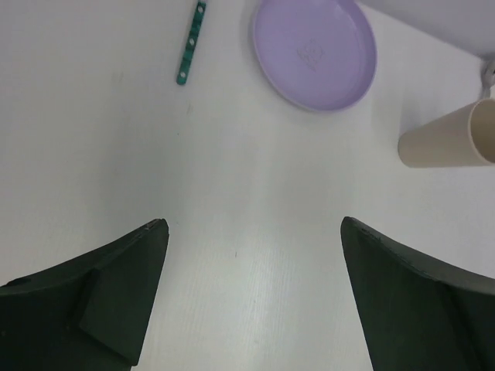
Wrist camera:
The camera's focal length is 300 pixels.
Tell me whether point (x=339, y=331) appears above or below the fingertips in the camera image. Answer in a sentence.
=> Point (x=339, y=331) appears below the fingertips in the camera image.
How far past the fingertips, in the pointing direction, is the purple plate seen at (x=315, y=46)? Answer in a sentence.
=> Along the tool axis, the purple plate seen at (x=315, y=46) sits beyond the tool tip by 357 mm.
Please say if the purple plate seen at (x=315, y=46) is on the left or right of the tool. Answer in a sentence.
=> With the gripper as reference, the purple plate seen at (x=315, y=46) sits to the right.
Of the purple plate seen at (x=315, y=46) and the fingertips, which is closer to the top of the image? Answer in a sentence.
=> The purple plate seen at (x=315, y=46) is closer to the top edge than the fingertips.
